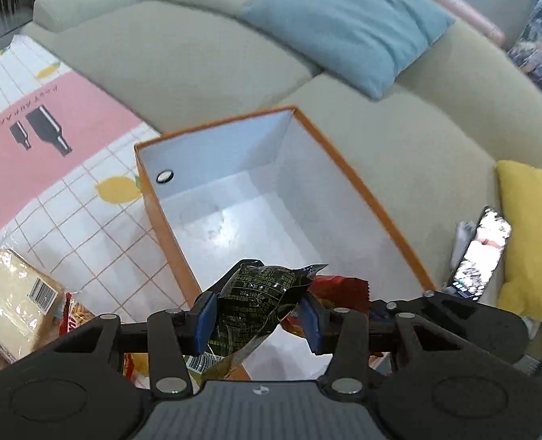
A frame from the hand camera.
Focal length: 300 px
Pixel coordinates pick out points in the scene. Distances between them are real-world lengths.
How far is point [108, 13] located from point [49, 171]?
26.8 in
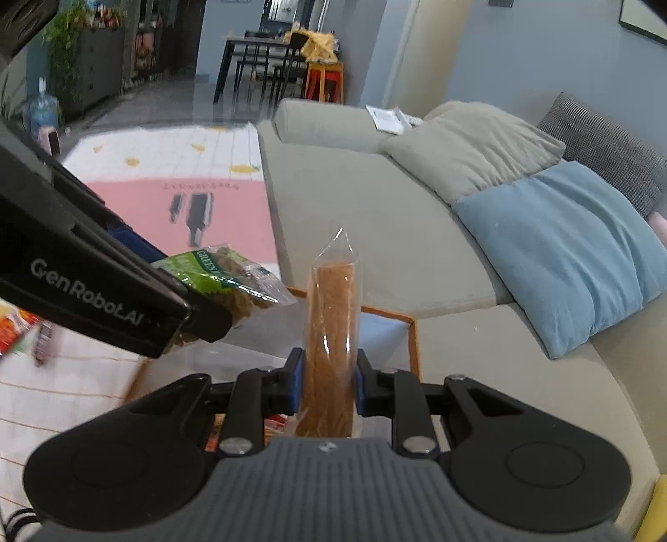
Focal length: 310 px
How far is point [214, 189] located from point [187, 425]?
24.2 in
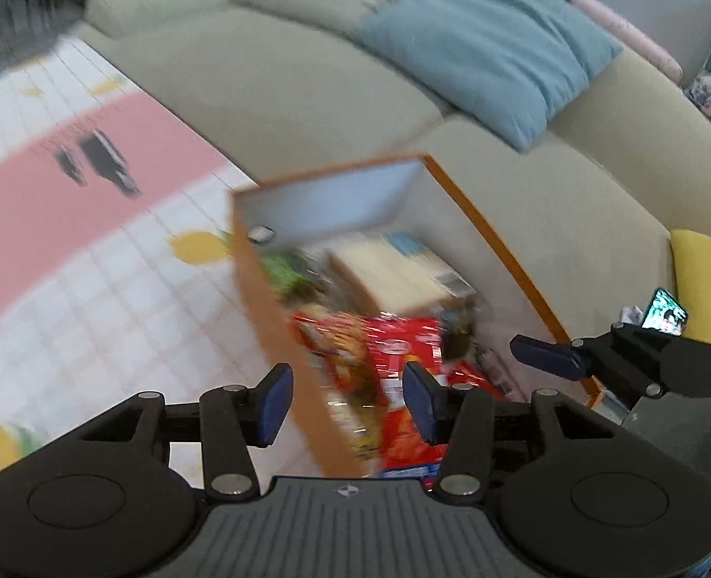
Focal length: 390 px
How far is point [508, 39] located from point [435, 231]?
19.4 in
